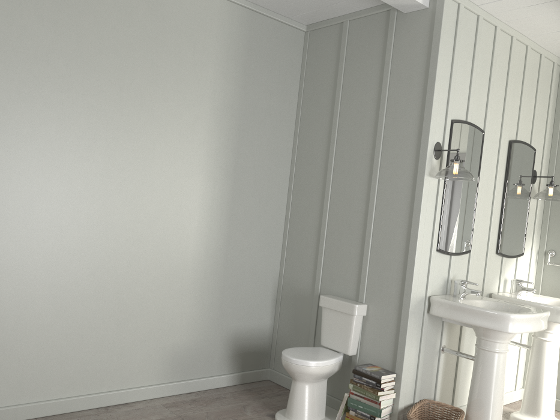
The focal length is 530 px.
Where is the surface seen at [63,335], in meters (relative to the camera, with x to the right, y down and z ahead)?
(-1.27, 0.74, 3.02)

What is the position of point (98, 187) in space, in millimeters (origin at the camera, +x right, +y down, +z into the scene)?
(-1084, -135, 3105)

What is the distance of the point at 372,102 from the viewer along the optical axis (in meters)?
3.65

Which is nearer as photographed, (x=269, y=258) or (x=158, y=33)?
(x=158, y=33)

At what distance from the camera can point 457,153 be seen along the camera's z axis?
329cm

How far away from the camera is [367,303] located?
3.55 metres

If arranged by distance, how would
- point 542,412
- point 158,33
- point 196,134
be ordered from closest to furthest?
point 158,33 → point 196,134 → point 542,412

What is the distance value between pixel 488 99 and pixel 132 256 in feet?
8.54

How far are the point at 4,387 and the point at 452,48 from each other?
10.9 ft

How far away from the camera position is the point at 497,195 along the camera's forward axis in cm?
393

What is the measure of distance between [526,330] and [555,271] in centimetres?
153

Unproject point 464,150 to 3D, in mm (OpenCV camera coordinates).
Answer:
(1202, -385, 3577)

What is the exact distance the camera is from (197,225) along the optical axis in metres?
3.61

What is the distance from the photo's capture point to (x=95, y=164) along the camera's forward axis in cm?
308

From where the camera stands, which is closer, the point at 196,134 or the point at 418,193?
the point at 418,193

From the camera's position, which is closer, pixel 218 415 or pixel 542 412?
pixel 218 415

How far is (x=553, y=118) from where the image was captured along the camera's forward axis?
14.8 ft

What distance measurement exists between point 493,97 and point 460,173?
0.95 metres

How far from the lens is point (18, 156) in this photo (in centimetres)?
278

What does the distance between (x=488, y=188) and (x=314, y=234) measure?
4.13 feet

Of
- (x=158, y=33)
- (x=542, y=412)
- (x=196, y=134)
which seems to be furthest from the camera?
(x=542, y=412)

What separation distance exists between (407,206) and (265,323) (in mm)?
1464

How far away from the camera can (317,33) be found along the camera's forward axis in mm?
4079
